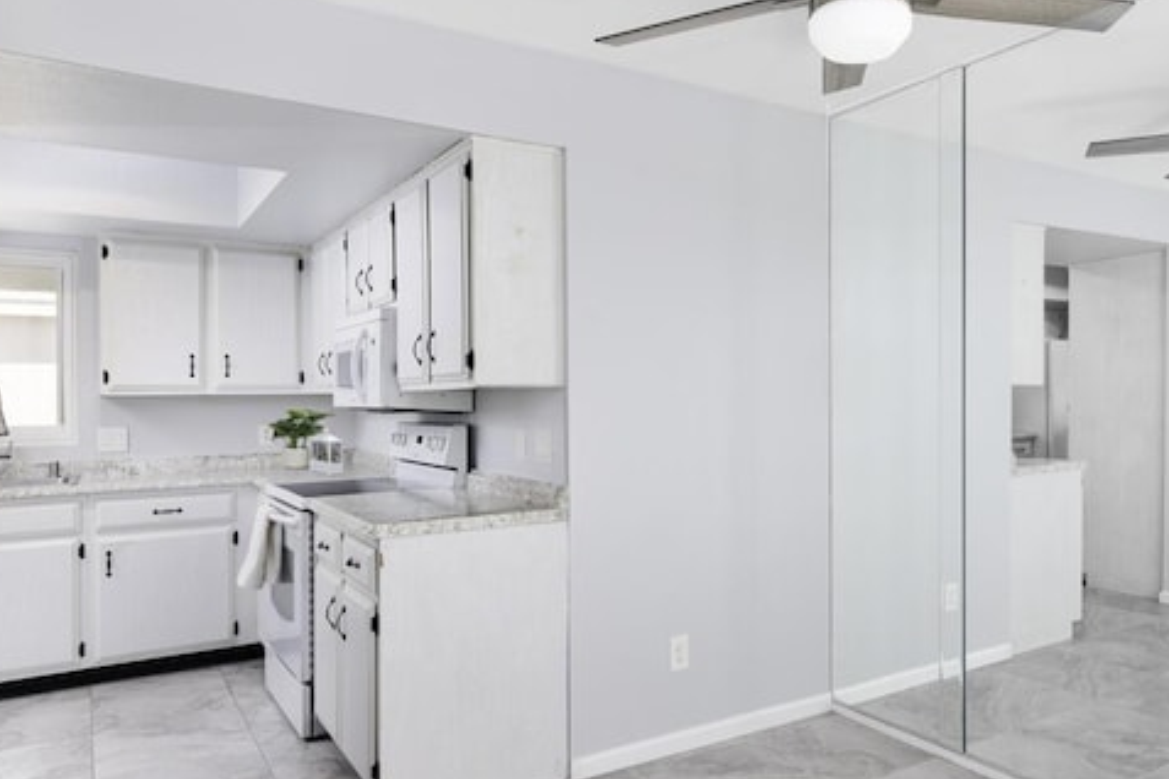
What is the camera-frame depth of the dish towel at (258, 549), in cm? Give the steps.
Edges: (270, 502), (245, 589)
Real size across the line of sight ≈ 36.6 cm
Apparent size = √((270 − 245)² + (589 − 502)²) = 91 px
Focal length ≈ 890 px
Distance from the camera = focal length × real size / apparent size = 890 × 36.6 / 91 = 358.0 cm
